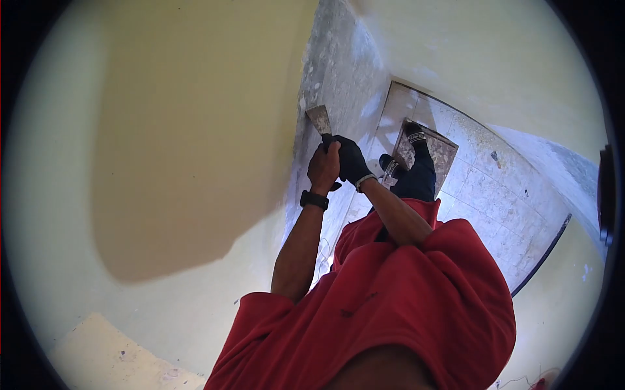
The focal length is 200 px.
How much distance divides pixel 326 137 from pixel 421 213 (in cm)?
31.6

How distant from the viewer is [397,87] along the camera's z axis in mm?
1499

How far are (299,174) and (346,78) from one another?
345 millimetres

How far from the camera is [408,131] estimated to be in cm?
102.0

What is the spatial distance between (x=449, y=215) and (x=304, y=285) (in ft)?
6.681

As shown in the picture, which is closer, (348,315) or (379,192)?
(348,315)

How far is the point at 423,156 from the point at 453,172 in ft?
3.185

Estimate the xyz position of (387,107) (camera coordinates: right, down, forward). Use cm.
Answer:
(74.0, -82.9, 164.5)

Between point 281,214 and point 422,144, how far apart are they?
2.989ft

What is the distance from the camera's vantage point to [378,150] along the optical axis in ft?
6.225

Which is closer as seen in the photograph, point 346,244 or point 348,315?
point 348,315

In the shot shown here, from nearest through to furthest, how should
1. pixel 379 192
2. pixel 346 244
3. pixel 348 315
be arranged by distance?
pixel 348 315 < pixel 379 192 < pixel 346 244

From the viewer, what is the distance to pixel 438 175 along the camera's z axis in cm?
103.2

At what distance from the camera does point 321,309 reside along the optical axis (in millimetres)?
229

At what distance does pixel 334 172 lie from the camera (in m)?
0.422

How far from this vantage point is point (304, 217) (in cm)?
39.4

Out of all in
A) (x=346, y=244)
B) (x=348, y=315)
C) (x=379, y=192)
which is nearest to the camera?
(x=348, y=315)

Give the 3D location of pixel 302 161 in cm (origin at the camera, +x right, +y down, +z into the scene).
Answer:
(-1.6, -9.0, 53.0)

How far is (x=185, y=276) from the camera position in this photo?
0.310 m

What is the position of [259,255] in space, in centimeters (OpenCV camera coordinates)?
(-13.0, 15.9, 50.4)

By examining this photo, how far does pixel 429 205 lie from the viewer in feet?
1.553

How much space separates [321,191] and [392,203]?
0.149 m
